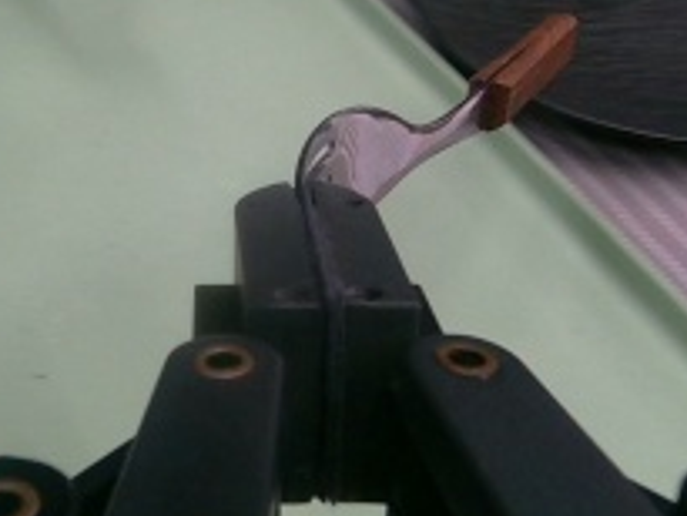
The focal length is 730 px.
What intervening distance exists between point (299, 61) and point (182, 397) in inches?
10.67

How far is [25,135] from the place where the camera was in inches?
10.89

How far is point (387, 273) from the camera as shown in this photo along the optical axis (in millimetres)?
90

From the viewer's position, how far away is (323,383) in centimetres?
8.4

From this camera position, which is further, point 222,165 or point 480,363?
point 222,165

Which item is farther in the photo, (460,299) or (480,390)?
(460,299)

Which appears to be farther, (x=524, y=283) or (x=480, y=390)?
(x=524, y=283)

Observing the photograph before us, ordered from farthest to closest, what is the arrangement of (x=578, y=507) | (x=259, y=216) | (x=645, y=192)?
1. (x=645, y=192)
2. (x=259, y=216)
3. (x=578, y=507)

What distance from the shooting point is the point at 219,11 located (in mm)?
335

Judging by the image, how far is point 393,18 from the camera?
32.8 cm

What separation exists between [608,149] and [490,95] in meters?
0.138

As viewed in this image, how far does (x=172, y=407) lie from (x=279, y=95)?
254mm

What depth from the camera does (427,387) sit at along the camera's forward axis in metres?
0.073

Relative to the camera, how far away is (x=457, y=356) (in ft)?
0.260

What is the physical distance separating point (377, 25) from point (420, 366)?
0.282 metres

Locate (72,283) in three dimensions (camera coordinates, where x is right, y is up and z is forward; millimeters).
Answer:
(-94, -9, 242)

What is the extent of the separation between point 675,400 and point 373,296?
0.192m

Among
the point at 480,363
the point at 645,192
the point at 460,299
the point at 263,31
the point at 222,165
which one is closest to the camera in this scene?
the point at 480,363

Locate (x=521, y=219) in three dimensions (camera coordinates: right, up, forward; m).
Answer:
(0.064, 0.015, 0.281)

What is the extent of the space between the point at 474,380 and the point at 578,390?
18.2cm

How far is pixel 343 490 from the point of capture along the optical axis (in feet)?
0.279

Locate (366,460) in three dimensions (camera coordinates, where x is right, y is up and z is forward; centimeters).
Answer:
(0.2, -2.3, 8.5)

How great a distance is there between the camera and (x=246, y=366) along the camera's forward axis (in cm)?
7.3
